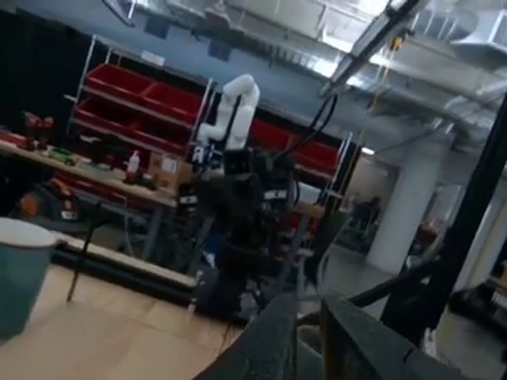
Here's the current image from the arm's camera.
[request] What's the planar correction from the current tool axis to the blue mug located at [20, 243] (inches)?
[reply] Left by 11.1 inches, down by 4.0 inches
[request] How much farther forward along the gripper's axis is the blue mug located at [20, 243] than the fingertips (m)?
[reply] 0.329 meters
